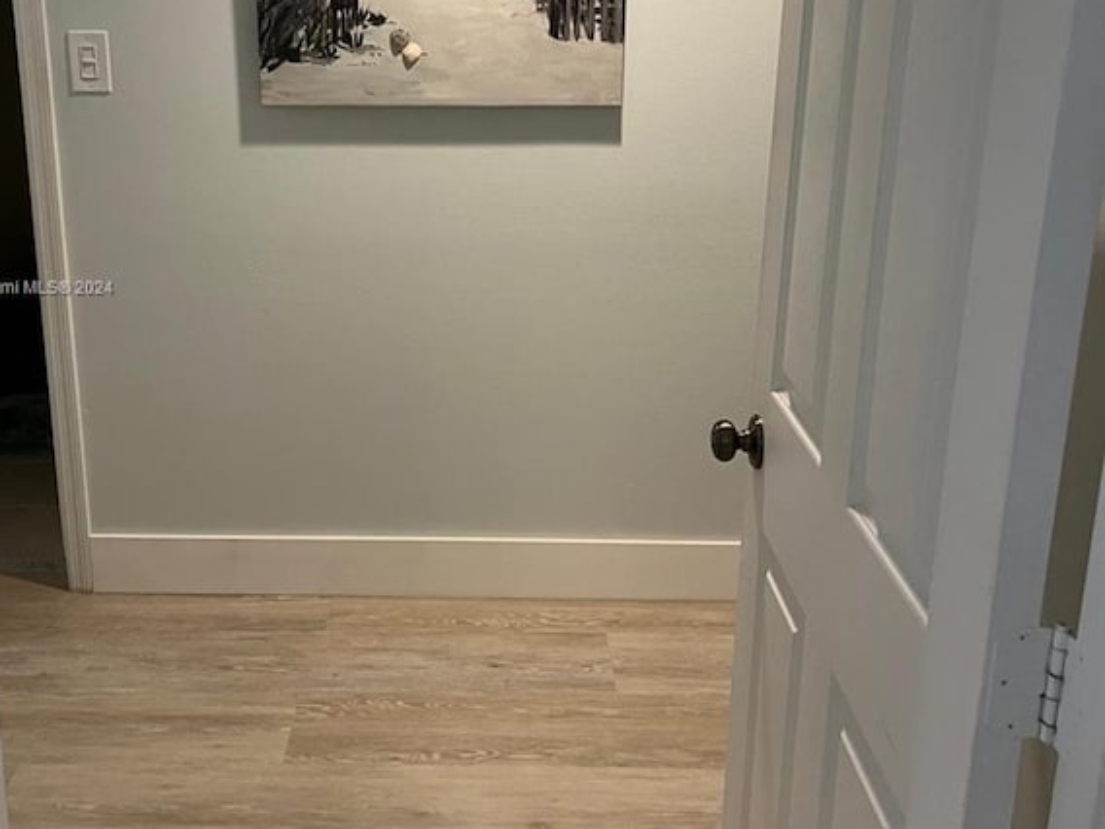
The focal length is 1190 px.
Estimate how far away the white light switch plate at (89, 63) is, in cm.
262.3
